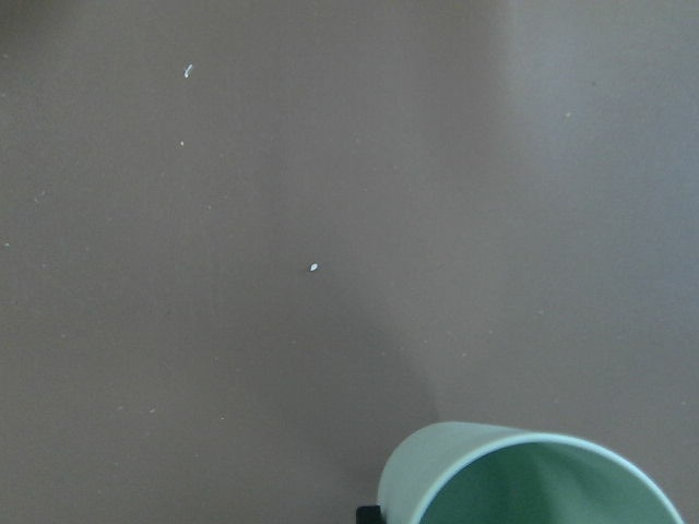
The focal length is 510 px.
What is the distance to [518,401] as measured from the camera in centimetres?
26.0

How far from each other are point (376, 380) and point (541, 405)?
0.09 metres

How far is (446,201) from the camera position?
0.891 feet

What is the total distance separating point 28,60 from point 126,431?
0.648ft

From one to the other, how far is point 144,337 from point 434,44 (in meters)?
0.22

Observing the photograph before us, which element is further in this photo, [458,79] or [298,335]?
[458,79]

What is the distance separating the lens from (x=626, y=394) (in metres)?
0.27

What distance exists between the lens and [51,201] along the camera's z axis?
25.5 cm

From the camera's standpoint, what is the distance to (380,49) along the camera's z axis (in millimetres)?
280

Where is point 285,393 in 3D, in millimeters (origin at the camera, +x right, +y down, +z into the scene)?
(-32, 64, 251)

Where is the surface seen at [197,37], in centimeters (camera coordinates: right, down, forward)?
(-8.2, -12.2, 27.3)

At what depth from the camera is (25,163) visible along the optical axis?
25.7 cm

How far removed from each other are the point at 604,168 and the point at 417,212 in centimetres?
10.9

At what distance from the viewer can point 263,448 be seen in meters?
0.25

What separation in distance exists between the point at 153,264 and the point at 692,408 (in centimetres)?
29.0

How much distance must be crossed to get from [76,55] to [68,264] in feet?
0.36

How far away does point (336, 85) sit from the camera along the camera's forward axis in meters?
0.28

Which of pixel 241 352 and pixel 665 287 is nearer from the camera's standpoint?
pixel 241 352

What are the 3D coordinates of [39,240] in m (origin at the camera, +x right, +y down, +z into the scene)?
(-0.154, -0.012, 0.252)

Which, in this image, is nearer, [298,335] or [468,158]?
[298,335]

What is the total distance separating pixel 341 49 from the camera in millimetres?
278
